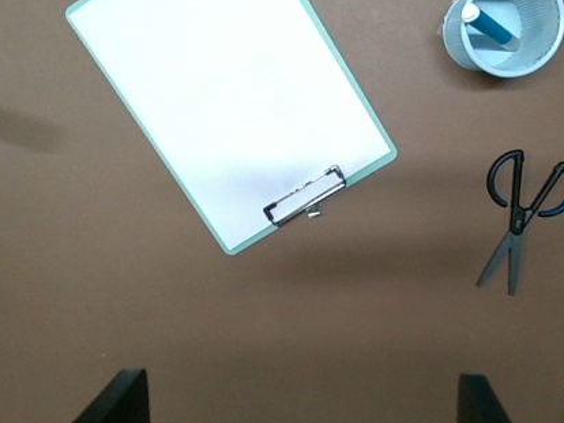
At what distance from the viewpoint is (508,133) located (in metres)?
0.536

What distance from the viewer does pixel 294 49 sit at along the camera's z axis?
0.543m

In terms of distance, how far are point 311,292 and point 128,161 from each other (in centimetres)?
24.8

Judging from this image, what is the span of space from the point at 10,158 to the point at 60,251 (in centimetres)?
11.5

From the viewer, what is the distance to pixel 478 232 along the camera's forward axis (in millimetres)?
565

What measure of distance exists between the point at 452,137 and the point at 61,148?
1.392ft

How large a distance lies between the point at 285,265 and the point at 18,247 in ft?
1.001

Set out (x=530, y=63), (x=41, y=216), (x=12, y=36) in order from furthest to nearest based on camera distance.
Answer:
1. (x=41, y=216)
2. (x=12, y=36)
3. (x=530, y=63)

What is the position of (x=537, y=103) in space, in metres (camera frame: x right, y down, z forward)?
(0.269, -0.114, 0.525)

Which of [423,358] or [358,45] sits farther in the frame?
[423,358]

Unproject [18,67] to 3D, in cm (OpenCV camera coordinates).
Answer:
(-27.7, -15.3, 58.5)

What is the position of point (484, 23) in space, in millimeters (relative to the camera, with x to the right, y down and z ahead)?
(195, -181, 484)

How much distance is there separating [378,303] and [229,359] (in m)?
0.188

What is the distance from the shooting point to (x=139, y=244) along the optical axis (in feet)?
2.025

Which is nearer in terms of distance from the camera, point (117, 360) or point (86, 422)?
point (86, 422)

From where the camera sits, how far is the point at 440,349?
23.76 inches

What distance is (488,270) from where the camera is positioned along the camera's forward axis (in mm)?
572

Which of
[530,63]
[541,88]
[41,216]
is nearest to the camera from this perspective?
[530,63]

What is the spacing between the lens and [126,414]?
0.142 metres

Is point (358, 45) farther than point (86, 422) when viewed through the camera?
Yes

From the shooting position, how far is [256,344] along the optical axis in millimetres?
630

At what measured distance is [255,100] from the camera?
1.839ft

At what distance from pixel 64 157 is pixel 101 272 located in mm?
135
